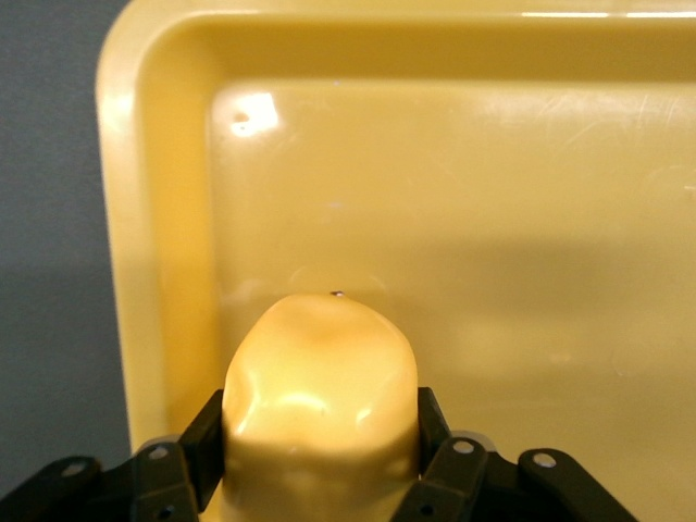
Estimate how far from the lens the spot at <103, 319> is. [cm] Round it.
Looks like 17 cm.
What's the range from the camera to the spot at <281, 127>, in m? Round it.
0.16 m.
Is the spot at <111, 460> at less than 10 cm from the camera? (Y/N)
N.
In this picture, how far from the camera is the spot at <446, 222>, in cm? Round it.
Somewhere near 16 cm.
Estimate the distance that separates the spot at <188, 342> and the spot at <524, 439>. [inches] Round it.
Approximately 6 in.
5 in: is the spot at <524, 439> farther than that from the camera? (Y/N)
Y.
